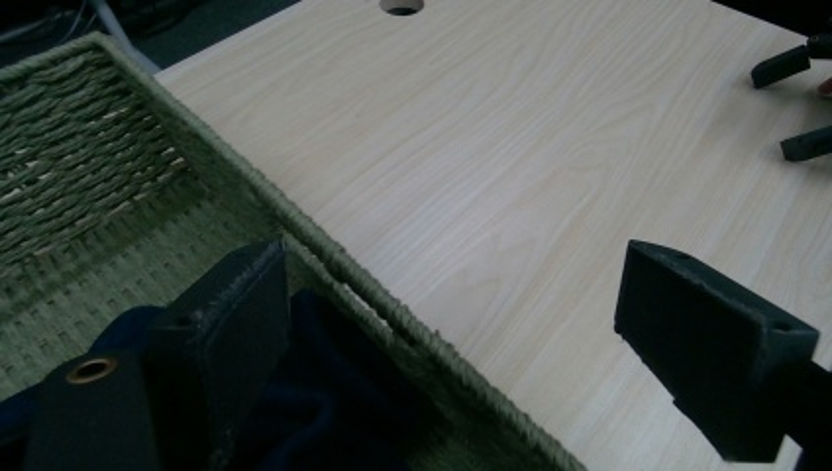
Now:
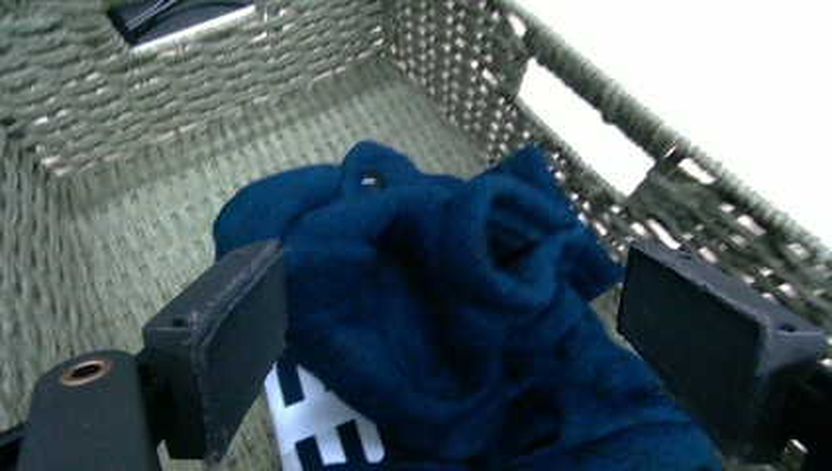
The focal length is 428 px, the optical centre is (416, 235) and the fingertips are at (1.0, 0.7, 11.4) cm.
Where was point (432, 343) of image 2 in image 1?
out of view
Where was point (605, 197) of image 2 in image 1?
[378, 339]
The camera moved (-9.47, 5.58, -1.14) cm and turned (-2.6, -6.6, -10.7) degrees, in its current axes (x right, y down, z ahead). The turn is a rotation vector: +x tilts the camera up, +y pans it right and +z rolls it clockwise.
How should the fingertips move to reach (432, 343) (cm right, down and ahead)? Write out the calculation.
In image 1: out of view, so can't triangulate
Depth by eye ~ 17.5 cm
Right of the camera = (x - centre x) * depth / focal length = (432 - 416) * 17.5 / 428 = 0.7 cm
Down from the camera = (y - centre y) * depth / focal length = (343 - 235) * 17.5 / 428 = 4.4 cm
From the fingertips = (right, down, depth) - fingertips = (0.7, 4.4, 17.5) - (1.0, 0.7, 11.4) = (-0.3, 3.7, 6.1) cm
Between the fingers? no
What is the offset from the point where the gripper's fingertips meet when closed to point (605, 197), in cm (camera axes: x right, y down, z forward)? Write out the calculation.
In image 1: (378, 339)
Lens distortion: small
Without the rotation = (378, 339) rotated by (2.6, 6.6, 10.7) degrees = (411, 314)
Shift in x = 411 - 605 = -194 px
Pixels from centre = 411 - 416 = -5 px
Depth = (focal length * move right - pixels from centre * move ahead) / shift = (428 * (-9.47) - (-5) * (-1.14)) / (-194) = (-4053.16 - 5.7) / (-194) = -4058.86 / (-194) = 20.9 cm
Right of the camera = (x - centre x) * depth / focal length = (605 - 416) * 20.9 / 428 = 9.2 cm
Down from the camera = (y - centre y) * depth / focal length = (197 - 235) * 20.9 / 428 = -1.9 cm
From the fingertips = (right, down, depth) - fingertips = (9.2, -1.9, 20.9) - (1.0, 0.7, 11.4) = (8.2, -2.6, 9.5) cm
Between the fingers? no
